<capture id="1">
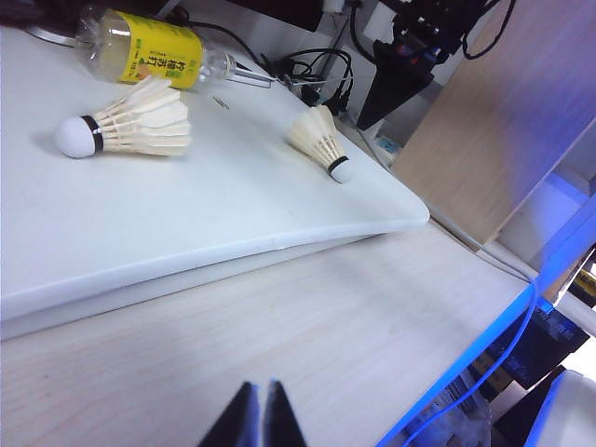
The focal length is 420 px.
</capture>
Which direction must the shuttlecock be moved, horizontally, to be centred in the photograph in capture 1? right
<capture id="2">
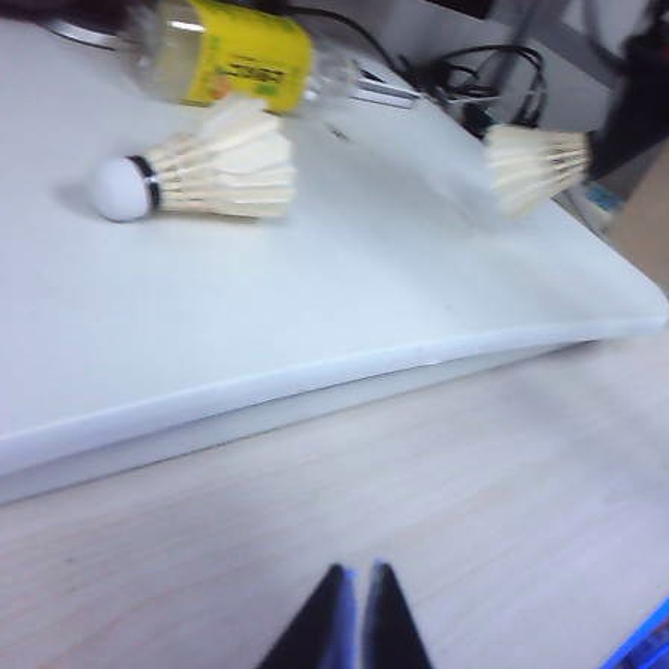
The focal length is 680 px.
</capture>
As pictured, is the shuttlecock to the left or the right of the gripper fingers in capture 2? left
